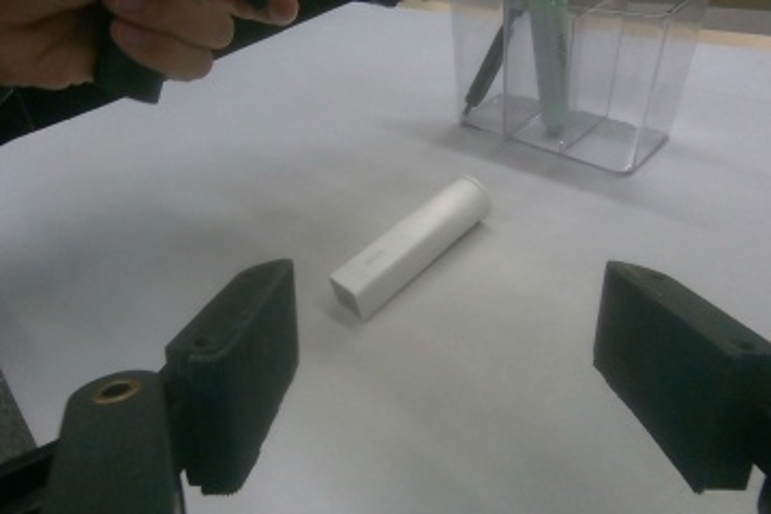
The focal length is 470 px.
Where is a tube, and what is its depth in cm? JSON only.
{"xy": [412, 247], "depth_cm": 21.3}
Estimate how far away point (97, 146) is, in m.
0.380
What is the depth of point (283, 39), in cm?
52.5
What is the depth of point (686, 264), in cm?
21.1
